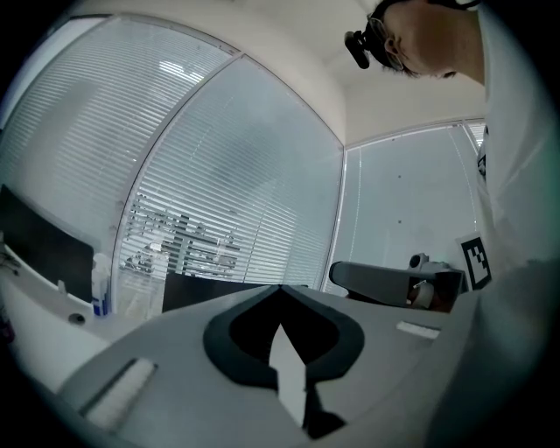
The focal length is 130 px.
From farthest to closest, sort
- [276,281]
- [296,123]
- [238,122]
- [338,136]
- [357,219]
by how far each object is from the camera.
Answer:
[338,136], [357,219], [296,123], [276,281], [238,122]

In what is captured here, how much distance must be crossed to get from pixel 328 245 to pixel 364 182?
59.4cm

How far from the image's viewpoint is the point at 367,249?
810 millimetres

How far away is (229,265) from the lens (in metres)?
0.532

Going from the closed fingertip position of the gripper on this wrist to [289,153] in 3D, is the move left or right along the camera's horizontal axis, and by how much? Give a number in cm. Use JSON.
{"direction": "right", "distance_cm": 4.0}

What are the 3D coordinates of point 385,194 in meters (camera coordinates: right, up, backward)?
(0.755, 0.203, -0.799)

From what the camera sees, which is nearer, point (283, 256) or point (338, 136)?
point (283, 256)

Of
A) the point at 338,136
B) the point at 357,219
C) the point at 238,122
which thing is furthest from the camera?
the point at 338,136

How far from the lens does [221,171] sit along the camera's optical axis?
1.656 ft

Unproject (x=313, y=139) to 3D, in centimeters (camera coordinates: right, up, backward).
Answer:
(24.0, 61.3, -86.3)

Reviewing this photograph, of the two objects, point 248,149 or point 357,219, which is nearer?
point 248,149

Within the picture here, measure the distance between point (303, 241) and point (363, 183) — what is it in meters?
0.704

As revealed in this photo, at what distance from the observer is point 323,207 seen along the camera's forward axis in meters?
0.928

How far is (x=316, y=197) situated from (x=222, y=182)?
606mm

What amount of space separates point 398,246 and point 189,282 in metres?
1.105

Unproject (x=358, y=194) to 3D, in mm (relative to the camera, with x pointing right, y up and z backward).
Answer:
(624, 227, -966)

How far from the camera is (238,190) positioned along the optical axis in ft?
1.818

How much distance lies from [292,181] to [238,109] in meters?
0.480

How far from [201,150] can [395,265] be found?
1.178 metres

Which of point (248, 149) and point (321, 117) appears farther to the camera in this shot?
point (321, 117)

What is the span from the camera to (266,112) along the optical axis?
0.616 meters

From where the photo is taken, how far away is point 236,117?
0.519 meters

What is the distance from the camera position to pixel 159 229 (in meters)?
0.370

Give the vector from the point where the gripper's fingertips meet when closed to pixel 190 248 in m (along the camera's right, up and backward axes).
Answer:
(-0.351, -0.043, -0.329)

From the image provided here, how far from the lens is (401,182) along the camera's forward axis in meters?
0.722

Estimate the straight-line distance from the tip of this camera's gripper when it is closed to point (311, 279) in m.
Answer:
0.858

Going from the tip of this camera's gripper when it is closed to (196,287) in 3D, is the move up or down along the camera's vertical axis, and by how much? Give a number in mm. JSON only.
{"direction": "down", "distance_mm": 194}
